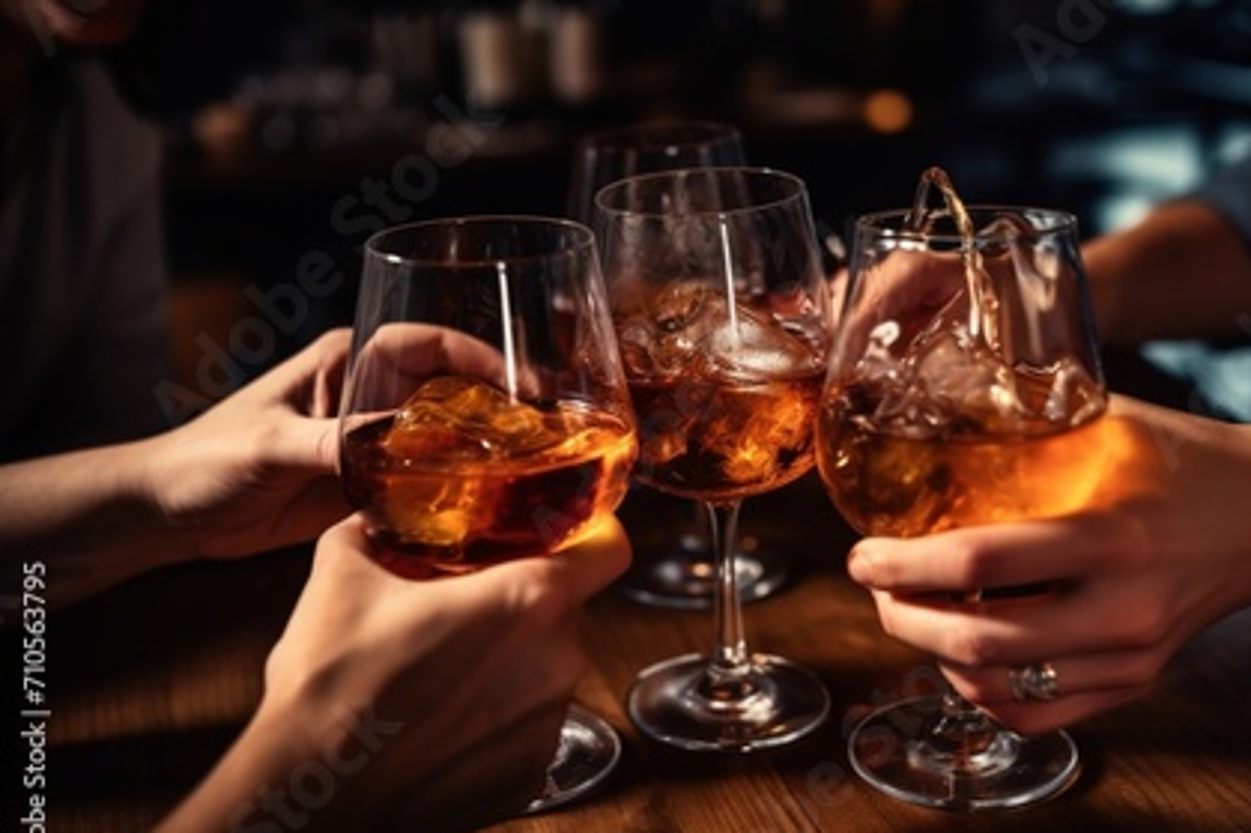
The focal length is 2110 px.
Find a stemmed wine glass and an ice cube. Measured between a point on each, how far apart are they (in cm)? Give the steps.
Stemmed wine glass: at (959, 446), depth ~ 62.6 cm
Ice cube: at (467, 425), depth ~ 64.2 cm
Gap in the image plane ~ 14.8 cm
Depth gap = 64.2 - 62.6 = 1.6 cm
Distance = sqrt(gap in the image plane**2 + depth gap**2) = sqrt(14.8**2 + 1.6**2) = 14.9 cm
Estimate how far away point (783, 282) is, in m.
0.726
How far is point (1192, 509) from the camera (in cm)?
63.9
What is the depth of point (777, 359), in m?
0.704
